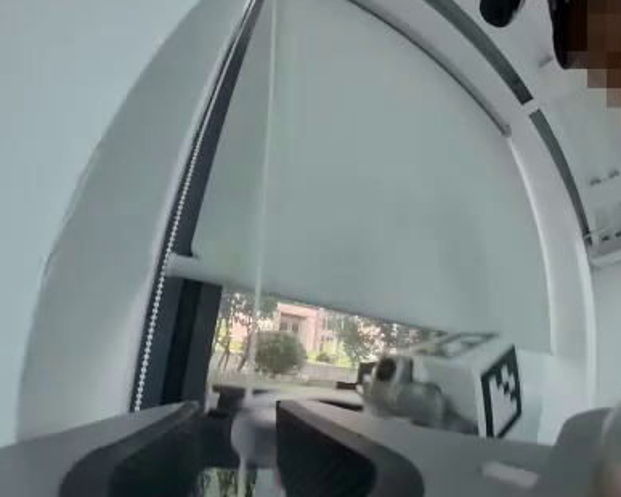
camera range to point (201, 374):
10.1 in
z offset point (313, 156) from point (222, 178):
3.3 in
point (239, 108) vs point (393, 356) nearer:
point (393, 356)
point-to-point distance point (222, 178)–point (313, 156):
5.7 in
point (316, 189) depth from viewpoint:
13.3 in
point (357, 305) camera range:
12.5 in
